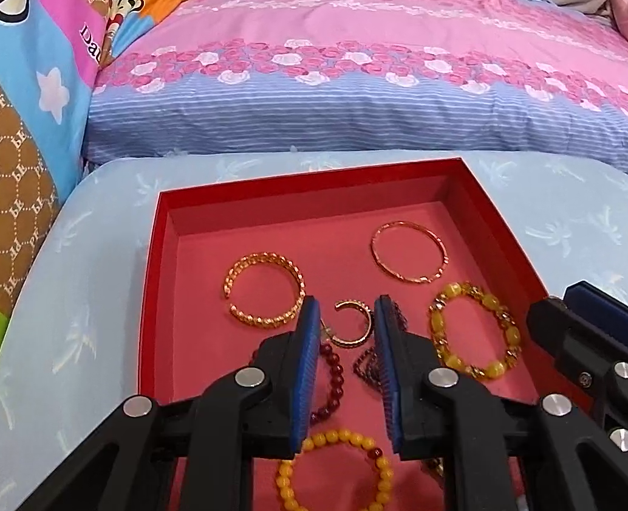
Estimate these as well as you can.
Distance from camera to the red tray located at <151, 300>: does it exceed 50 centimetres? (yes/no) no
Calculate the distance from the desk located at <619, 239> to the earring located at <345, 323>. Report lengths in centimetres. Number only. 28.2
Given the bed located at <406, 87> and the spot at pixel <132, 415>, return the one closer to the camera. spot at pixel <132, 415>
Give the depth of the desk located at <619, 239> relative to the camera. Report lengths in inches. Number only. 10.9
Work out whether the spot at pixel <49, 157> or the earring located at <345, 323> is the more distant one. spot at pixel <49, 157>
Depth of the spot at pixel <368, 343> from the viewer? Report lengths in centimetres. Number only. 23.9
